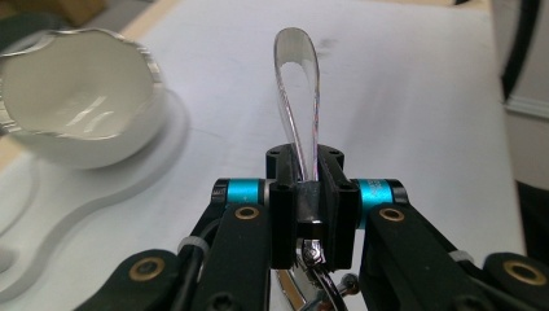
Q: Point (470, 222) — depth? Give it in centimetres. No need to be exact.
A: Roughly 23 cm.
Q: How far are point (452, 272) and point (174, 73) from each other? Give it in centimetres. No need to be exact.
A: Somewhere around 40 cm.
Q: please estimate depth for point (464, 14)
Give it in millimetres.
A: Around 405 mm.
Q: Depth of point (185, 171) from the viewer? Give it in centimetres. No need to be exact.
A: 29 cm from the camera.
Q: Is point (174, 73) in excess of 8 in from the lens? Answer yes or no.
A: Yes.
